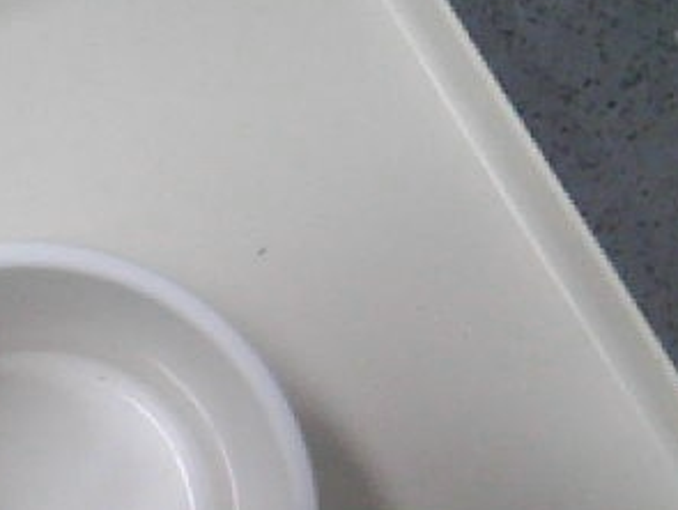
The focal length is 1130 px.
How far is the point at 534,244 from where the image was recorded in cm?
30.1

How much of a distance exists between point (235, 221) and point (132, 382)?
0.051m

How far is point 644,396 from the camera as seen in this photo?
29.7cm

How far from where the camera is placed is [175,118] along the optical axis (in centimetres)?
28.7

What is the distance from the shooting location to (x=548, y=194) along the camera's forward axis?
0.970 ft

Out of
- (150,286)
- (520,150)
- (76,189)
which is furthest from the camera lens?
(520,150)

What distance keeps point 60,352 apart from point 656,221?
163 mm

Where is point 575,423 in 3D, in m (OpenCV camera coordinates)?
(0.059, 0.043, 0.293)

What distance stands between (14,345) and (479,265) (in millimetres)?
124

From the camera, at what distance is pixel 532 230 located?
30.1cm

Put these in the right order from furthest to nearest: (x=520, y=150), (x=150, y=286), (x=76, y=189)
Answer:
(x=520, y=150), (x=76, y=189), (x=150, y=286)

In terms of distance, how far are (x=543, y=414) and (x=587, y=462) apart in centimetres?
1.6

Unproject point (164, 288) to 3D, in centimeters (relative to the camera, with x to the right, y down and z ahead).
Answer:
(-2.9, 0.5, 18.8)

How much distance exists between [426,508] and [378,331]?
0.148 ft

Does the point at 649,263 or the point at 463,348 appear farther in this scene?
the point at 649,263

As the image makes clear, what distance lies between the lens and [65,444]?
0.253 metres

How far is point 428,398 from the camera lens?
0.938 ft

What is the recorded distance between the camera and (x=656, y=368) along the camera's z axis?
29.1 centimetres

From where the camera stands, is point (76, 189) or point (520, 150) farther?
point (520, 150)

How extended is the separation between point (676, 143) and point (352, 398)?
0.377 feet

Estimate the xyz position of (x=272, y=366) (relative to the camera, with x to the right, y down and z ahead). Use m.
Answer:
(-0.016, 0.027, 0.278)

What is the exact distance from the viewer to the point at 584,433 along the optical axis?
0.293 metres

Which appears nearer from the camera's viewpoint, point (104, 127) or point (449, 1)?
point (104, 127)
